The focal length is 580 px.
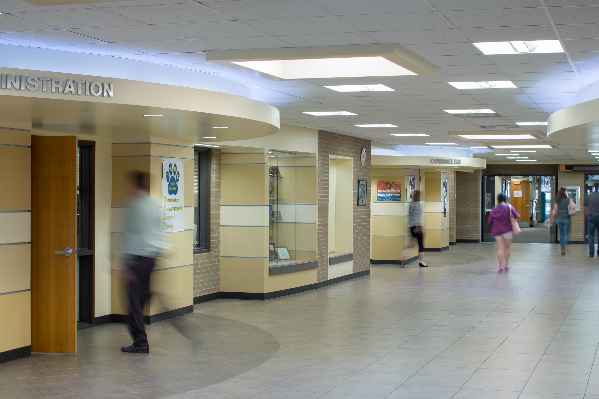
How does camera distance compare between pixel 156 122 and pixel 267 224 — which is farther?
pixel 267 224

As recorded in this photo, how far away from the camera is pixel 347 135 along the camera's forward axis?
11930 mm

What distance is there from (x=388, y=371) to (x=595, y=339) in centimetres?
272

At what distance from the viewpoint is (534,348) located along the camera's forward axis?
6.06 m

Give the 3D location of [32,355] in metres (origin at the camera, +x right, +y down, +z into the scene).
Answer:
(-2.69, 1.57, 5.88)

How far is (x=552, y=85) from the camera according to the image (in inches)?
249

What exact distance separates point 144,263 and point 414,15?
334 centimetres

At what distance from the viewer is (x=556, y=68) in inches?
216

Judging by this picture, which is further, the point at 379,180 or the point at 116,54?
the point at 379,180

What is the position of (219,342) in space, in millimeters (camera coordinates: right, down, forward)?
(-881, 1577, 6430)

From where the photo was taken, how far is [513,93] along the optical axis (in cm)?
683

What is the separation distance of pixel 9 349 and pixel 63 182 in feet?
5.52

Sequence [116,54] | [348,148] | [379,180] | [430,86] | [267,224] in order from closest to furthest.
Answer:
[116,54] < [430,86] < [267,224] < [348,148] < [379,180]

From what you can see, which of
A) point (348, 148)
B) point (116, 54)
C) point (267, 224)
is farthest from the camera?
point (348, 148)

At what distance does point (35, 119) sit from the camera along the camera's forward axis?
5.57 meters

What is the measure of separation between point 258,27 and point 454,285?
7808 mm

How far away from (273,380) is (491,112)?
5415mm

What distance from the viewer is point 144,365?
550cm

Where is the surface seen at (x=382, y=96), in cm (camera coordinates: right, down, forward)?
(102, -126, 714)

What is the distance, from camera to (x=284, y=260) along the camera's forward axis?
33.8 feet

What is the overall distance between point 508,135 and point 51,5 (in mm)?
9858

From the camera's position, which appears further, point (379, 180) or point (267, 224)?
point (379, 180)

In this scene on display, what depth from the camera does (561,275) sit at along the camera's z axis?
12055 millimetres
